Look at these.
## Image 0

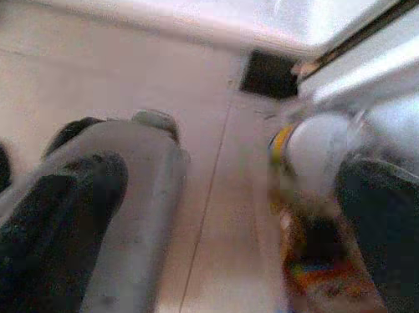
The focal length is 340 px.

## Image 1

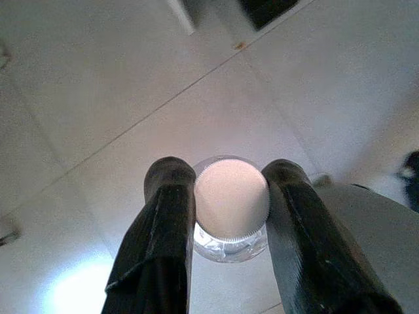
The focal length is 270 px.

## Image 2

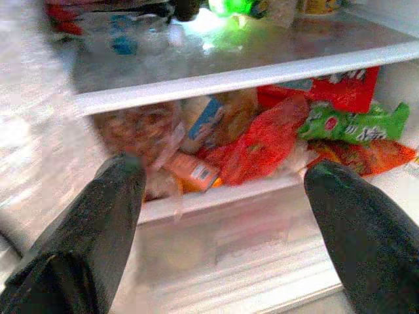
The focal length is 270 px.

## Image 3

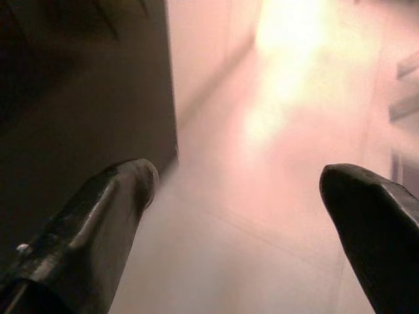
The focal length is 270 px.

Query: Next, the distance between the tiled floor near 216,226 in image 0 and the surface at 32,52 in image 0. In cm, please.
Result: ~42.4 cm
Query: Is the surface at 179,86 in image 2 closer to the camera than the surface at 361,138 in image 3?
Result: Yes
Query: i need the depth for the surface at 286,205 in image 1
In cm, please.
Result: ~7.1 cm
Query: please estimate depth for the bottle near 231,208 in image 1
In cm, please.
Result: ~8.9 cm
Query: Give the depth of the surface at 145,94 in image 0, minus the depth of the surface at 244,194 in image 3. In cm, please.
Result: -28.2 cm
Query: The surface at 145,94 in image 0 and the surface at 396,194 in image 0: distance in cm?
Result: ~52.5 cm
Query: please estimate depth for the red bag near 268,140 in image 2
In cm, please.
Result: ~44.1 cm
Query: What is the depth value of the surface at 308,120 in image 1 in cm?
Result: ~59.1 cm
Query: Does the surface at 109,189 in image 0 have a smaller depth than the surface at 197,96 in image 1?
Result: Yes
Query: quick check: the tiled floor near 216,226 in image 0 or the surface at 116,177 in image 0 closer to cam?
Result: The surface at 116,177 in image 0
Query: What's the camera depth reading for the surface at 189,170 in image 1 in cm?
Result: ~9.2 cm
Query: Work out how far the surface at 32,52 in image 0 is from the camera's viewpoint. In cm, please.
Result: ~54.7 cm
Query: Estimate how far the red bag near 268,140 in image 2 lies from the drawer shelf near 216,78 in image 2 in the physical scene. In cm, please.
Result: ~17.5 cm
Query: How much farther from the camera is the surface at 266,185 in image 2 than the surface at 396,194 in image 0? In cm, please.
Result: 36.9 cm
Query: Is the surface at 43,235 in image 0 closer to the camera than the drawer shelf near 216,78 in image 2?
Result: Yes
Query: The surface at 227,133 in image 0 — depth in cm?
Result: ~58.5 cm
